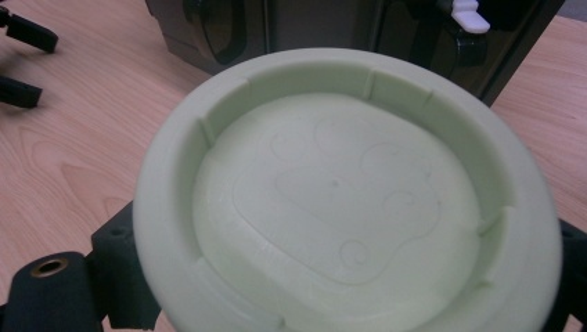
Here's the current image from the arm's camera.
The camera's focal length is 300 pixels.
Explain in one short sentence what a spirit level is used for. A spirit level is used to check whether a surface is perfectly horizontal or vertical.
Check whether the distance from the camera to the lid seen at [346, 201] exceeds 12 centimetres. nope
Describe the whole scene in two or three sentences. A round, pale green object with a raised rim and faint swirling lines on its recessed face fills much of the view, with dark gripper parts visible on either side of it. Behind it, a dark case or box with a small white tab stands on a light wood-grain surface. Some black parts also poke in at the upper left.
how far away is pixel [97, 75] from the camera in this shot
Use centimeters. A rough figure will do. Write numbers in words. thirty-one centimetres
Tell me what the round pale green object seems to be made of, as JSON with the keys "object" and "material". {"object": "round pale green object", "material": "plastic"}
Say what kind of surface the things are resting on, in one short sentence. They are on a light, pinkish-brown surface with a wood grain.
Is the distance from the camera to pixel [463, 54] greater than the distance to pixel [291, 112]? yep
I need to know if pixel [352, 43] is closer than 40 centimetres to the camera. yep
